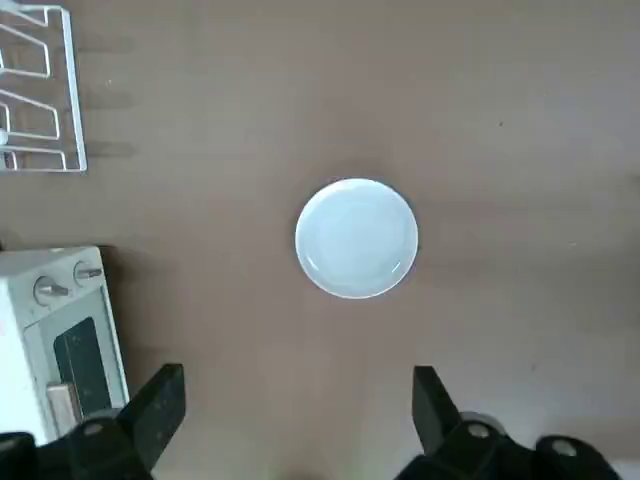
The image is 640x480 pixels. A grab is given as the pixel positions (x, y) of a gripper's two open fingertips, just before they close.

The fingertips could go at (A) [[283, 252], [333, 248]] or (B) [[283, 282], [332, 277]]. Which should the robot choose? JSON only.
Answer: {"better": "A", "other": "finger_hits_object"}

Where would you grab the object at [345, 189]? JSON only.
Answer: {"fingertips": [[363, 240], [419, 237]]}

